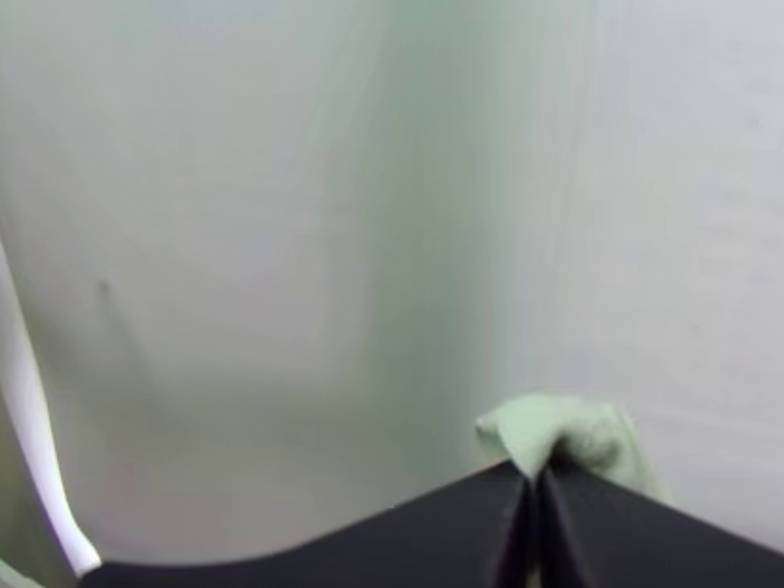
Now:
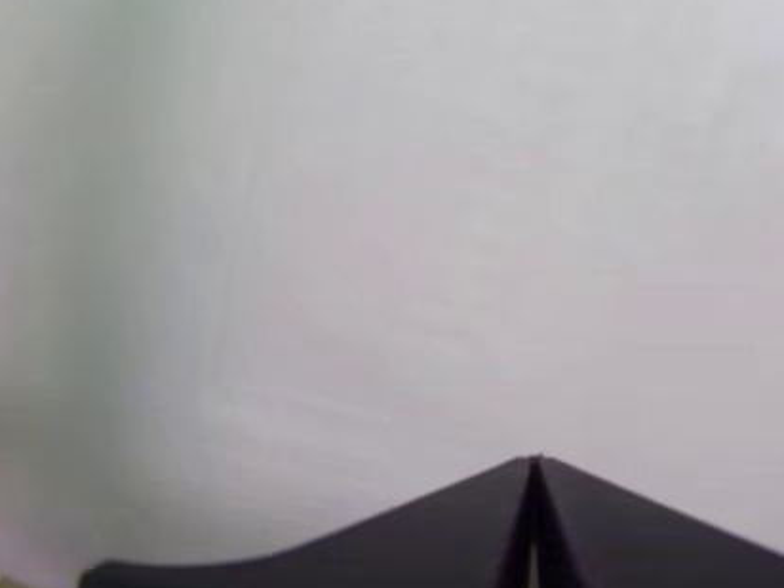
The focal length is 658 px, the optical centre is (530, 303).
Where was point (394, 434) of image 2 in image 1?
[752, 435]
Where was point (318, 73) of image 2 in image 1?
[655, 39]
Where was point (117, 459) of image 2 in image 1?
[433, 477]
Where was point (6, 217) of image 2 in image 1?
[300, 226]
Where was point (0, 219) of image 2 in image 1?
[294, 229]
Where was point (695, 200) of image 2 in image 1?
out of view
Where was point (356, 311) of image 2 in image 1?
[716, 299]
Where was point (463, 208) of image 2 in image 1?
out of view
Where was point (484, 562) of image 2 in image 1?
on the gripper
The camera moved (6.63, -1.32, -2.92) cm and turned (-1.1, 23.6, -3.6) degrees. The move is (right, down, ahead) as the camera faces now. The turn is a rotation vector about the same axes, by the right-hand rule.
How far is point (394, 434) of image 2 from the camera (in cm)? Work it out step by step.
Same point in image 1: (752, 435)
Lens distortion: too large to triangulate
Depth by eye ≈ 48.8 cm
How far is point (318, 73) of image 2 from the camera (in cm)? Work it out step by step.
Same point in image 1: (655, 39)
Lens distortion: too large to triangulate
Depth by eye ≈ 37.0 cm
